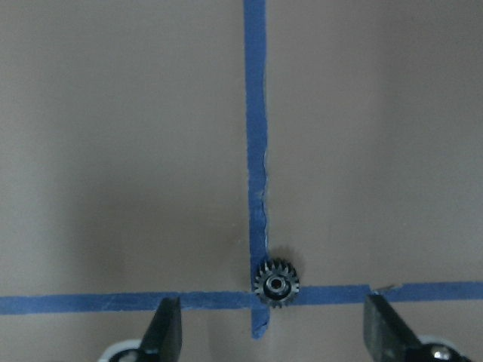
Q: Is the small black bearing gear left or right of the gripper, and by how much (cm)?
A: 0.4 cm right
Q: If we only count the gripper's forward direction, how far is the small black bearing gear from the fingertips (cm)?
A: 1.1 cm
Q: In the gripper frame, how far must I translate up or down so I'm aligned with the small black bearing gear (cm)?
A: 0.5 cm up
